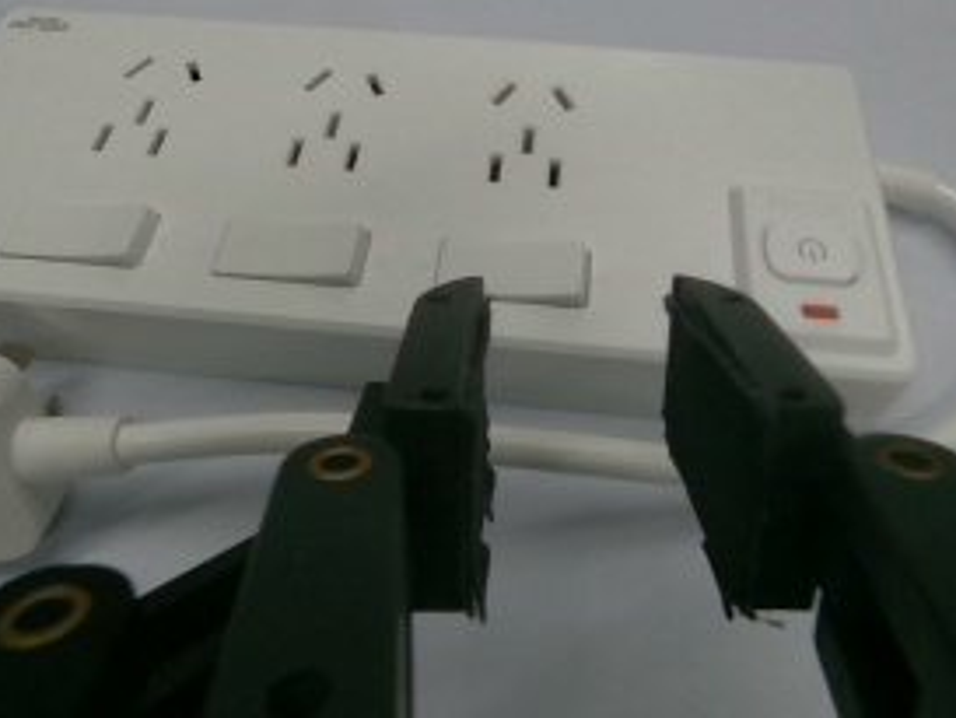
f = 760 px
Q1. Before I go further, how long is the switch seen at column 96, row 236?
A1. Around 2.9 cm, longest side.

